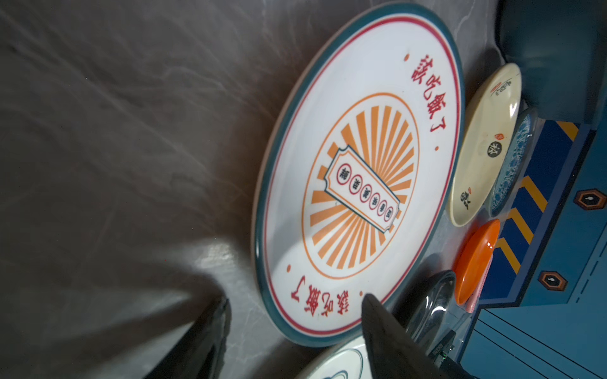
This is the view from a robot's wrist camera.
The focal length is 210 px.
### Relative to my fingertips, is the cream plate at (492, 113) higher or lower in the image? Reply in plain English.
In the image, the cream plate at (492, 113) appears higher than the fingertips.

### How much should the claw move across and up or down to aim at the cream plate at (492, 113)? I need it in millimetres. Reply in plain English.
226 millimetres right and 48 millimetres up to line up with the cream plate at (492, 113).

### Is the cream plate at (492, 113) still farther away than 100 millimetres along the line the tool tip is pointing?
yes

